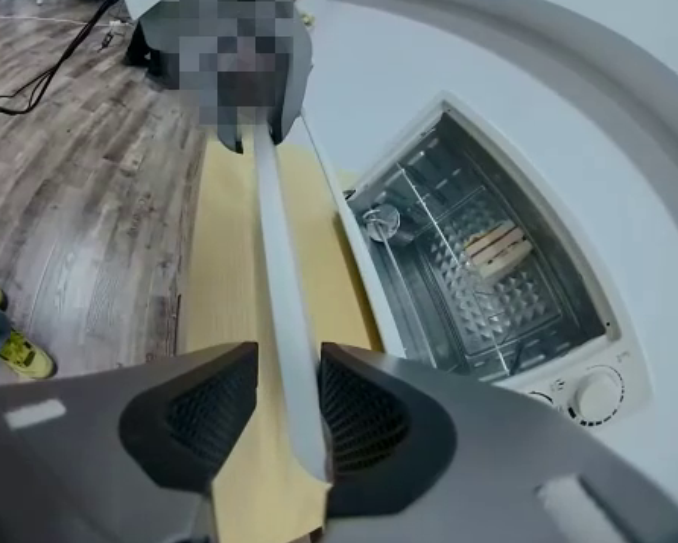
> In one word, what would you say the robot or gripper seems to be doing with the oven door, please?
Closing
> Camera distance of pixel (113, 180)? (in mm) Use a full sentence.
Along the camera's viewing axis, pixel (113, 180) is 671 mm out.
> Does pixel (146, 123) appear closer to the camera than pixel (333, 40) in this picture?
yes
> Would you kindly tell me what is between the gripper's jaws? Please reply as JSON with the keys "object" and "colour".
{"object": "edge of the oven door", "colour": "white"}
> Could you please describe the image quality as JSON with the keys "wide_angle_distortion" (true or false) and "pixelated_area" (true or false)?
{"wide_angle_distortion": true, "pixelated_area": true}
